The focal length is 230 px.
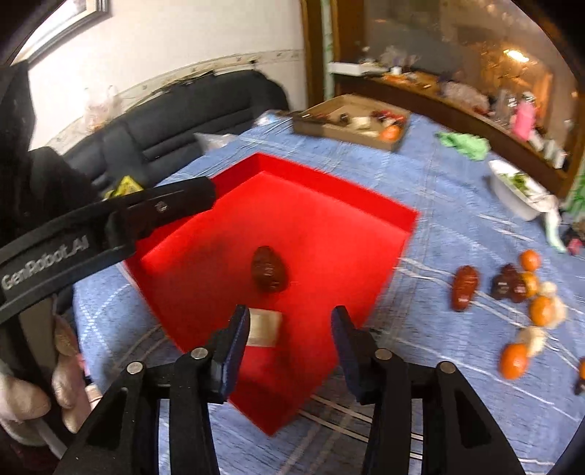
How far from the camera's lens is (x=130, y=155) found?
0.772m

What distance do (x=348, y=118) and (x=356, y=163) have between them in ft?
0.613

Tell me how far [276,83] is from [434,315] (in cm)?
137.4

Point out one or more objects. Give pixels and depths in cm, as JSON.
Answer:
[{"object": "dark red date", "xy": [269, 269], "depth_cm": 17.7}, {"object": "red tray", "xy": [329, 205], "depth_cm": 25.9}]

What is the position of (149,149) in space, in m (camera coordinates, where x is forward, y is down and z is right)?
(0.822, -0.479, -0.654)

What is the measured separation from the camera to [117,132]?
0.704m

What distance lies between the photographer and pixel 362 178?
0.300 metres

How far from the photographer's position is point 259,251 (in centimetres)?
19.3

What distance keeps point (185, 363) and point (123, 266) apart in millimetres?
209

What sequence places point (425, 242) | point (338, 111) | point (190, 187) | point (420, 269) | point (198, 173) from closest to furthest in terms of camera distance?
point (190, 187) < point (420, 269) < point (425, 242) < point (198, 173) < point (338, 111)

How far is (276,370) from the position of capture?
146 mm

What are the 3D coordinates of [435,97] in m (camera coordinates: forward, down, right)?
(0.555, -0.581, 0.548)

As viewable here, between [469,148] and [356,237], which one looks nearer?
[356,237]

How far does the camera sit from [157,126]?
79.9 cm

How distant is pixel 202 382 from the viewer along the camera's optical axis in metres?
0.066

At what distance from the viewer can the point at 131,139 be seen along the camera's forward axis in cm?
75.1

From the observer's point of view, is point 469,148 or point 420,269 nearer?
point 420,269
